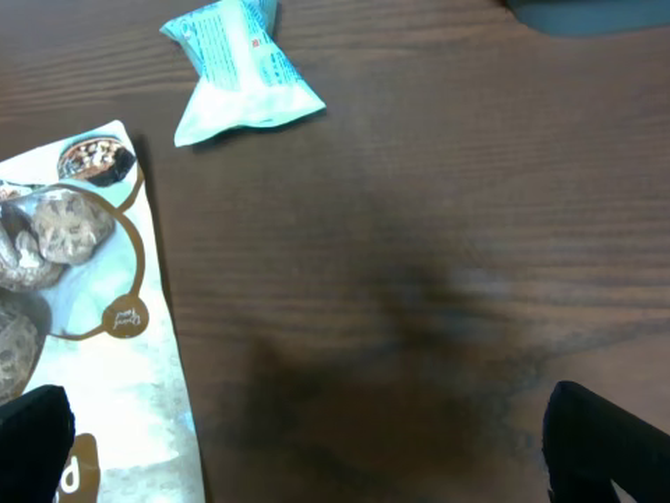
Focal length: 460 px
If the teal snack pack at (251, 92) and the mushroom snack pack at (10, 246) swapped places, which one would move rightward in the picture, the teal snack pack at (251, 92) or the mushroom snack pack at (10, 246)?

The mushroom snack pack

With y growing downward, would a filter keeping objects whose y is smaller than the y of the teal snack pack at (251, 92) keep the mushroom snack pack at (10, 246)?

No

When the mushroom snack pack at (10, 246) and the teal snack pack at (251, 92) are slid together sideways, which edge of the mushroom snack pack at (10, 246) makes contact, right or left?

Right

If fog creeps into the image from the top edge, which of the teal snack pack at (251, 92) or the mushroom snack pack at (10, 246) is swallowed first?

The teal snack pack

